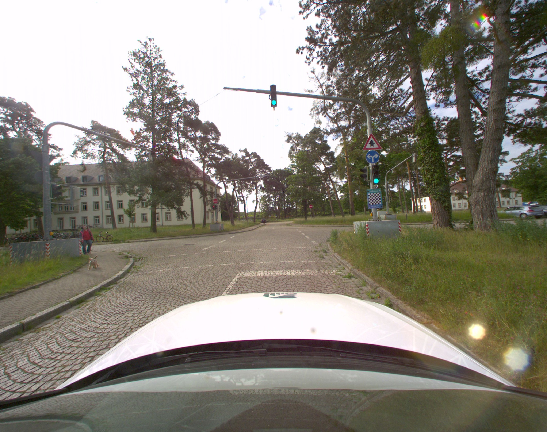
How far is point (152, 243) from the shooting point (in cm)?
1574

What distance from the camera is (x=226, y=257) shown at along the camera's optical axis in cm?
832

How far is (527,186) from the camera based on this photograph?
73017mm

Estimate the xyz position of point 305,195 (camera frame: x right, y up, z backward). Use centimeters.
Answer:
(505, 329, -3624)

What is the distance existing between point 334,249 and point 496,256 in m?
4.37

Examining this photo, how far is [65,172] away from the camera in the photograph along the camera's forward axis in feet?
182

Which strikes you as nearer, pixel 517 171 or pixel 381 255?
pixel 381 255

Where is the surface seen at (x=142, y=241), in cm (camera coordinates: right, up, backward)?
(-1258, -249, -1906)

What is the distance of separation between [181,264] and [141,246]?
951 centimetres

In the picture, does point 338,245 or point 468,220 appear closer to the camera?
point 338,245

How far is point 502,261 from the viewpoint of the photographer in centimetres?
449

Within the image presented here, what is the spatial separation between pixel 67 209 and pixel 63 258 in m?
64.9

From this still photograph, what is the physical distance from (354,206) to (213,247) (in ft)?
113

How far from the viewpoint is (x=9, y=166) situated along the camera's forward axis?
19.7 metres

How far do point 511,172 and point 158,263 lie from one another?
378ft

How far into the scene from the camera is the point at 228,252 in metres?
9.70

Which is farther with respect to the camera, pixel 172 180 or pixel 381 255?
pixel 172 180

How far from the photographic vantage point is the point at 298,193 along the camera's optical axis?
36.7m

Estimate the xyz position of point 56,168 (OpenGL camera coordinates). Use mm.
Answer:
(-26413, 5456, -24517)

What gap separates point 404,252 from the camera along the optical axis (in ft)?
16.4

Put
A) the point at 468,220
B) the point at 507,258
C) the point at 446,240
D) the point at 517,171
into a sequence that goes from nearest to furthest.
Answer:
1. the point at 507,258
2. the point at 446,240
3. the point at 468,220
4. the point at 517,171

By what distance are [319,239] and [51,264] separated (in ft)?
39.0

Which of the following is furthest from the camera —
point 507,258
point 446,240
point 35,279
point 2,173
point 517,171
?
point 517,171
